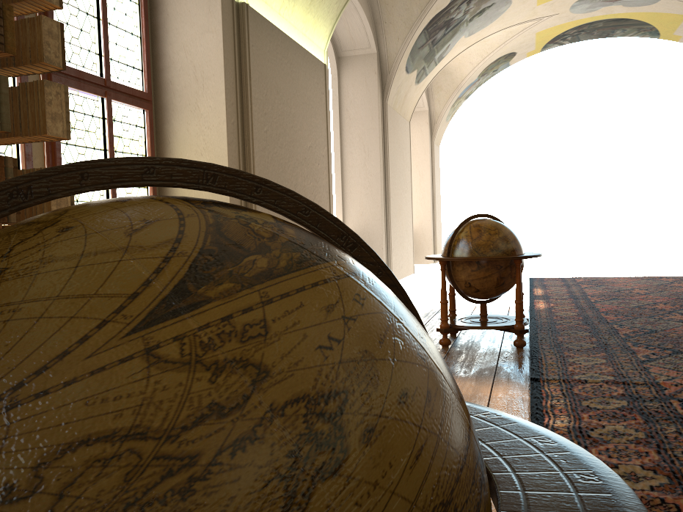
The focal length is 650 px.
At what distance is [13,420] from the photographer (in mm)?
534

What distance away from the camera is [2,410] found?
21.2 inches

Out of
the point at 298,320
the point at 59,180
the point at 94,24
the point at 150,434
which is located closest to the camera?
the point at 150,434

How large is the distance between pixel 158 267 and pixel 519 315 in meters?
6.57

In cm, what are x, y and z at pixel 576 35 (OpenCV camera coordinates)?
(779, -732, 2183)

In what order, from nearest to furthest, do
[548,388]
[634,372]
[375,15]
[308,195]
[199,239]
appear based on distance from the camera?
[199,239] < [548,388] < [634,372] < [308,195] < [375,15]

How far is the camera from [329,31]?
1041 cm

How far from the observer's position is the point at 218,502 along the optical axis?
1.73 feet

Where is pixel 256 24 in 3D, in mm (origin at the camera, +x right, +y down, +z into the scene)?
(-1025, -2786, 7831)

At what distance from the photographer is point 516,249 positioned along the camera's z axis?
7.02m

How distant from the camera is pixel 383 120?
49.5 ft

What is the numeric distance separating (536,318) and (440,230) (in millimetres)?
15259

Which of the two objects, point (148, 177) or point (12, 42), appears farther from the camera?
point (12, 42)

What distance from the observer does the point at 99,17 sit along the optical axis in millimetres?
6480

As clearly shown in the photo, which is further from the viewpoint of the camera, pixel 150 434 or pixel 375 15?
pixel 375 15

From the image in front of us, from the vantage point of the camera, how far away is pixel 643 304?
9971 millimetres

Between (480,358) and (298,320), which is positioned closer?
(298,320)

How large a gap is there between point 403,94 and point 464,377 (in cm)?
1189

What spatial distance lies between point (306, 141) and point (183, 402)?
9150 mm

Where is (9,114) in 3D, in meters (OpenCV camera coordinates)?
(-1.53, -0.65, 2.97)

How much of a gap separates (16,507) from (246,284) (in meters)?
0.28

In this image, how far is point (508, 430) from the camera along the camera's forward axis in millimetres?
1104

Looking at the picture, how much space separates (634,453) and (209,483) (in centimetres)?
368
